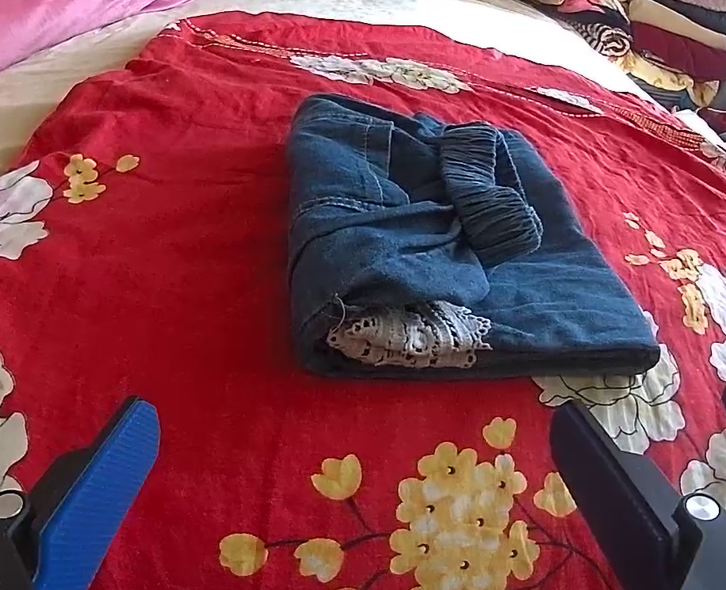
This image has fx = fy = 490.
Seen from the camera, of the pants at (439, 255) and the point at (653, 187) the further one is the point at (653, 187).
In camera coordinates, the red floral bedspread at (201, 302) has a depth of 0.22 m.
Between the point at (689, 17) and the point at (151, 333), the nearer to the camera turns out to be the point at (151, 333).
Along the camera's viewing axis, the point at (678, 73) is 1.45 m out.
